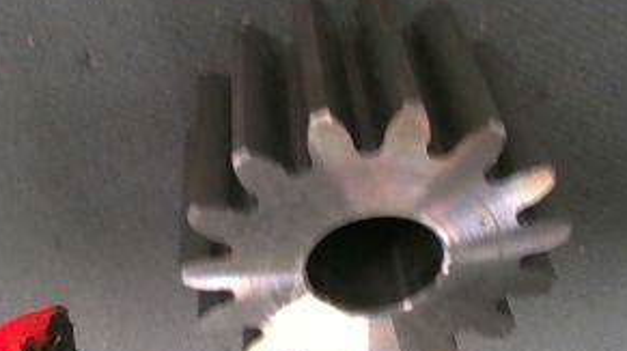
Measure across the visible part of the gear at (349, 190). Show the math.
Real size ≈ 3.7 cm
Edges: (179, 276), (499, 116)
Size in pixels = √((499 - 179)² + (276 - 116)²) = 358 px
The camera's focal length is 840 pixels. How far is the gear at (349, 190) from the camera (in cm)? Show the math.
Distance from the camera = focal length · real size / size in pixels = 840 · 3.7 / 358 = 8.7 cm
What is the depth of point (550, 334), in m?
0.14
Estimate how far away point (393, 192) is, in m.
0.08
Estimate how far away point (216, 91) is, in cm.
10.3
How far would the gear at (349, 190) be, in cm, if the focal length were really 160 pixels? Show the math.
Distance from the camera = focal length · real size / size in pixels = 160 · 3.7 / 358 = 1.7 cm
